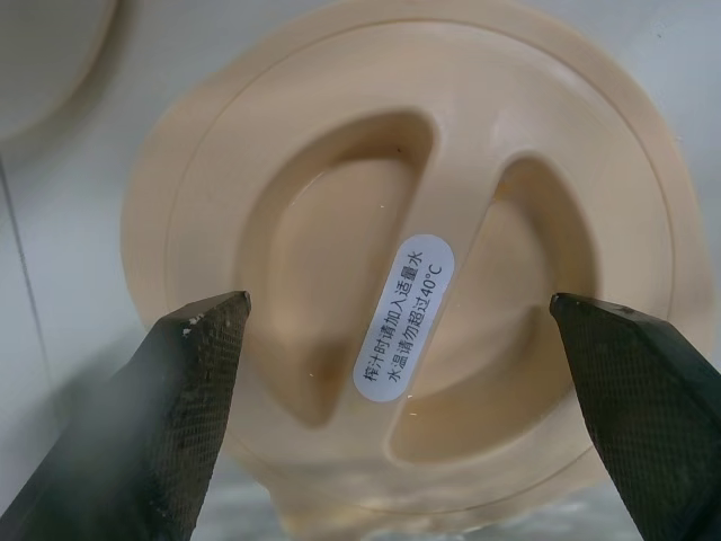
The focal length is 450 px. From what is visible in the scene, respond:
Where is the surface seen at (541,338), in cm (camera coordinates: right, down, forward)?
(4.4, 1.6, 10.7)

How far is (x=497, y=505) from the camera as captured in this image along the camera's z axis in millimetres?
110

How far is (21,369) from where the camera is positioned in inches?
6.69

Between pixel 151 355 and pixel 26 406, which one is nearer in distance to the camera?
pixel 151 355

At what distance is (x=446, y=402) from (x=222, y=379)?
5.7cm

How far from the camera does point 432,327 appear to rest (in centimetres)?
9.6

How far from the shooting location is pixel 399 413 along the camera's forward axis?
0.337 feet

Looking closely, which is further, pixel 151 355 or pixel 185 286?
pixel 185 286

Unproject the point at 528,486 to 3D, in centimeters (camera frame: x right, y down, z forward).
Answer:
(4.1, 5.2, 10.7)

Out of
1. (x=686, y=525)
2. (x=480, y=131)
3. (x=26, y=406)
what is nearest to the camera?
(x=686, y=525)

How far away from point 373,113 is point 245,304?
1.93 inches

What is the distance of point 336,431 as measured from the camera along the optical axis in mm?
102

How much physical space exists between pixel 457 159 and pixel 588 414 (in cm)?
5.7

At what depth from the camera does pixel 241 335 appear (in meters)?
0.10

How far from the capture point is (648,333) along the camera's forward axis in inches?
2.82

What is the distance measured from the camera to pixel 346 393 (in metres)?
0.10

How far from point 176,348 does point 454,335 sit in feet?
0.23

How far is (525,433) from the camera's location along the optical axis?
0.10 meters

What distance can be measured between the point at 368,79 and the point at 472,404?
0.260 ft

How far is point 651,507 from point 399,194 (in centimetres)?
7.4

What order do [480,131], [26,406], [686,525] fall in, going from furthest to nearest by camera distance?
[26,406], [480,131], [686,525]

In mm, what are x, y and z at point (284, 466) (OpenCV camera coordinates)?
(-18, 48, 108)

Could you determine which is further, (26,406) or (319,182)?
(26,406)
